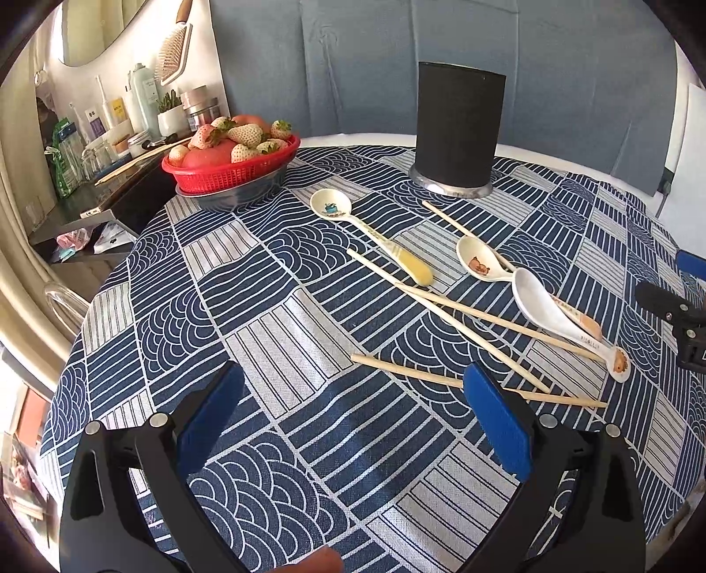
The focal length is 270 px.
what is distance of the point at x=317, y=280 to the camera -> 21.4 cm
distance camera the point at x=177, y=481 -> 4.1 cm
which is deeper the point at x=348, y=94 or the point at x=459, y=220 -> the point at x=348, y=94
